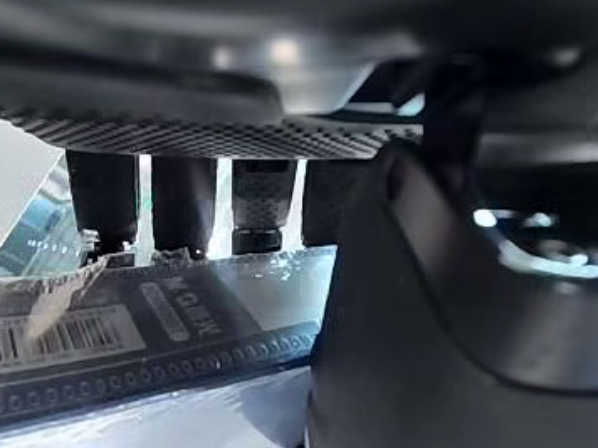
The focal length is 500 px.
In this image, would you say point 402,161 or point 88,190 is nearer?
point 402,161

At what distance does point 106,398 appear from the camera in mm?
68

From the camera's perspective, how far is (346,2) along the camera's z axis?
0.048 m

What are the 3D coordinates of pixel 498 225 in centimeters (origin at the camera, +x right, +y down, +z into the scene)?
(1.9, 0.0, 5.1)

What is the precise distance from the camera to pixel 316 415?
0.073 metres

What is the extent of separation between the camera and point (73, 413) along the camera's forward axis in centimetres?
6.5

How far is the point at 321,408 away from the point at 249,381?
0.013 meters

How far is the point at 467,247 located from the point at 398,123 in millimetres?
25

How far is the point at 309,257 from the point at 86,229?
0.063 meters

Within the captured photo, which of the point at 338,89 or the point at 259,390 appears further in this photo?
the point at 259,390

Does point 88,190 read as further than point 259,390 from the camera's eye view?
Yes

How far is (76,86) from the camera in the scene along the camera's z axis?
0.173ft

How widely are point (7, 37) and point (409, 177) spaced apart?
0.043 meters

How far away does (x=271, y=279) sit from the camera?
0.323 ft

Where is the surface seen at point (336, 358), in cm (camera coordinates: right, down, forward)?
(0.5, 1.8, 6.7)

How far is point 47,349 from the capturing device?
7.2 cm

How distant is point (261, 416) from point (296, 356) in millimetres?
12

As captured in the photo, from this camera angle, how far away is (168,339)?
80mm

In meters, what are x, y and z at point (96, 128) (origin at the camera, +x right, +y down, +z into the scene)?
(-0.030, -0.014, 0.071)

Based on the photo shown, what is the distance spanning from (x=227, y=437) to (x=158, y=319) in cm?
2.3

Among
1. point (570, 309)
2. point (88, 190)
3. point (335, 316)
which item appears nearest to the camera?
point (570, 309)

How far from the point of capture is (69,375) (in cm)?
7.0

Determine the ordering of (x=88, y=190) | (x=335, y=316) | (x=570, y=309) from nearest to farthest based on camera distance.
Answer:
(x=570, y=309) < (x=335, y=316) < (x=88, y=190)
